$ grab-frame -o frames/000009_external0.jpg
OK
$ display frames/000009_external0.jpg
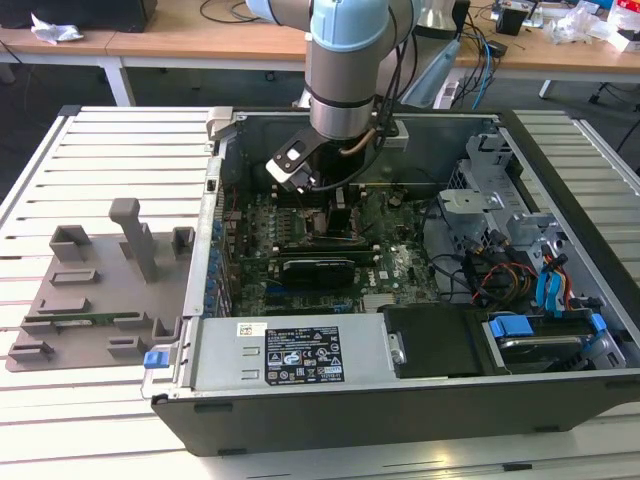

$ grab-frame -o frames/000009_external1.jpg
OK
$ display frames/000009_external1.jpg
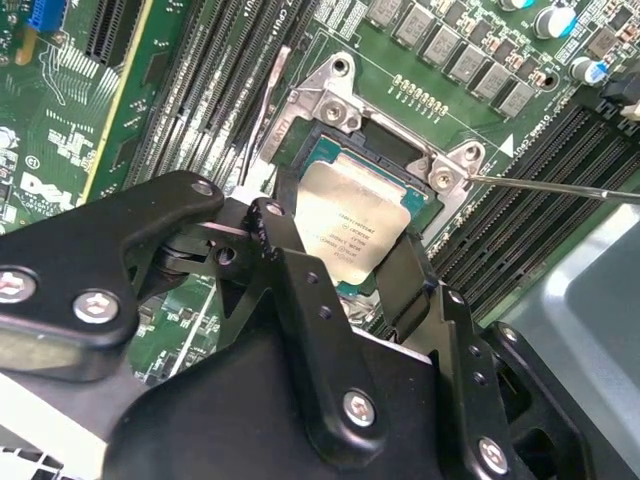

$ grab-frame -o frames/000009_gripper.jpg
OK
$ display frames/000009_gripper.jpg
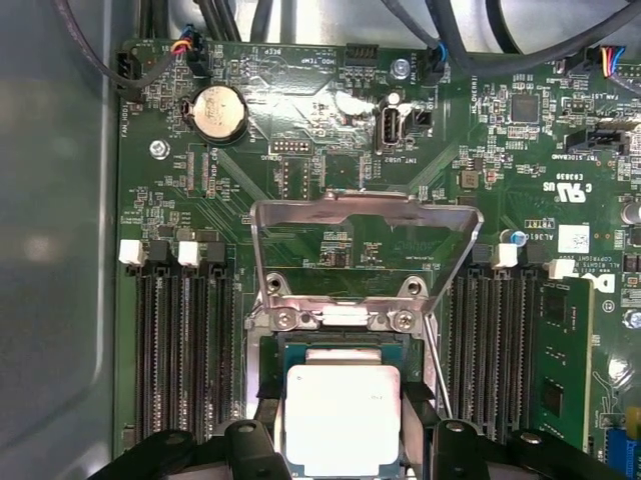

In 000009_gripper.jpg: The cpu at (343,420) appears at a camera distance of 143 millimeters.
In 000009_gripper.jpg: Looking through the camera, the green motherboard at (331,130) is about 161 millimeters away.
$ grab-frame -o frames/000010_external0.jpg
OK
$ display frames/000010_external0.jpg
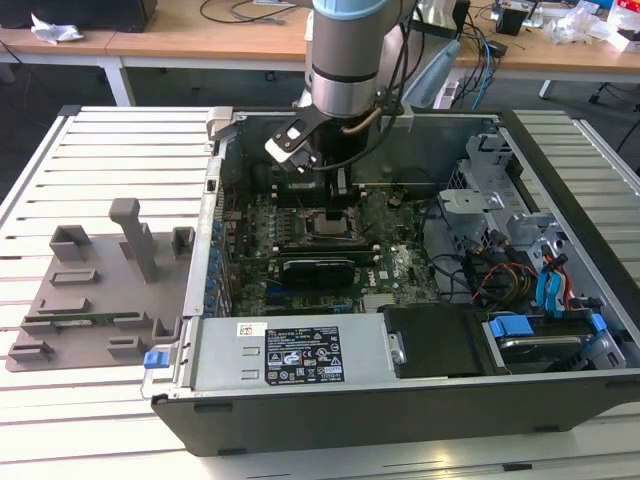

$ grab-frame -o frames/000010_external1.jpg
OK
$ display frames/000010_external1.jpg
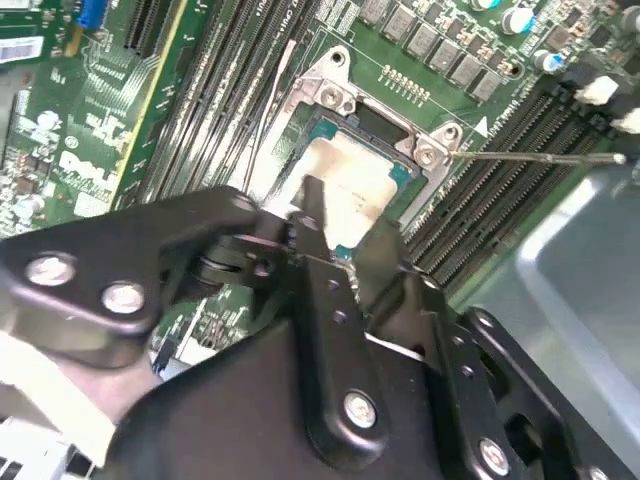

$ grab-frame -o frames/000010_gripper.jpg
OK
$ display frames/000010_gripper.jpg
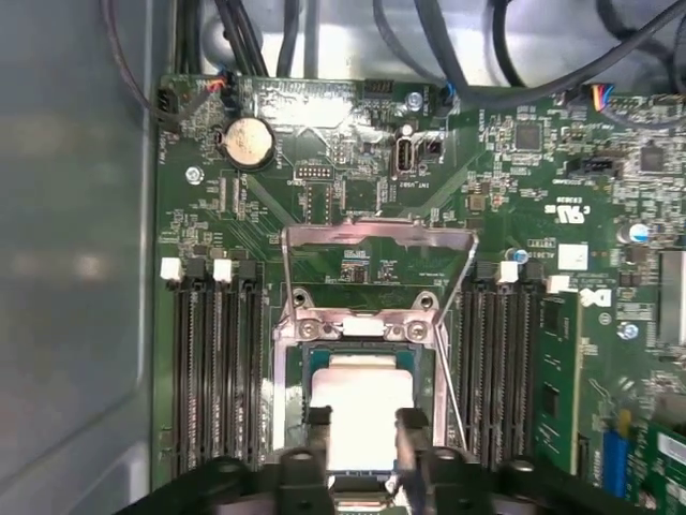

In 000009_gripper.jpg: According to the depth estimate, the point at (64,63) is 127 millimeters from the camera.
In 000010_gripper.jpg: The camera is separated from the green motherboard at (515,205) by 192 millimeters.
